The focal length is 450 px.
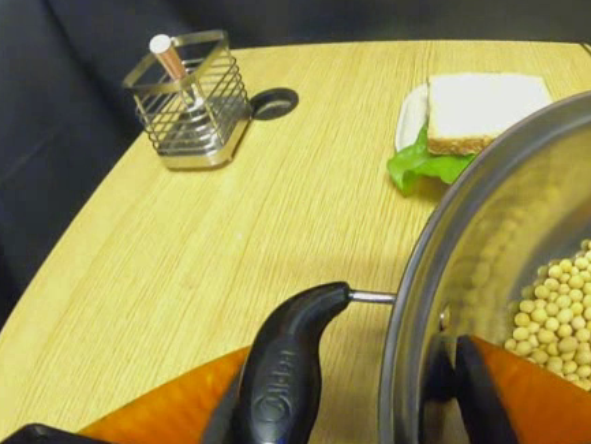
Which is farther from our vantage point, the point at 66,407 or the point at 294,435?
the point at 66,407

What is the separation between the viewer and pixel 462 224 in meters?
0.128

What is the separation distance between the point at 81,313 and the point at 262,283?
0.165 meters

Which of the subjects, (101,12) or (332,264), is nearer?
(332,264)

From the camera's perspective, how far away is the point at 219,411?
0.342 ft

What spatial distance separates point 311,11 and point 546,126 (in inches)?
17.54

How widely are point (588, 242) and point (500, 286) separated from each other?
0.056m

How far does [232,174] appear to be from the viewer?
1.328ft

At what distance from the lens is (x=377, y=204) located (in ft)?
1.131

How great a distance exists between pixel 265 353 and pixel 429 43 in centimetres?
48.8

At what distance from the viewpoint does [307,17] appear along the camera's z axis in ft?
1.643

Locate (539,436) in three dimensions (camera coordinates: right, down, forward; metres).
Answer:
(0.050, 0.057, 0.074)

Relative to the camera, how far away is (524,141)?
0.139 m

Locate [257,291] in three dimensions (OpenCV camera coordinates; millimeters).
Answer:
(-29, 58, 316)

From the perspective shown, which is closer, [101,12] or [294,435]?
[294,435]

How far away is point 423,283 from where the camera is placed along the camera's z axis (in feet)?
0.391

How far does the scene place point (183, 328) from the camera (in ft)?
1.012

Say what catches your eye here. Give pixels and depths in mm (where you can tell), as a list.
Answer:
- black handle (285, 396): 108 mm
- wire holder (190, 103)
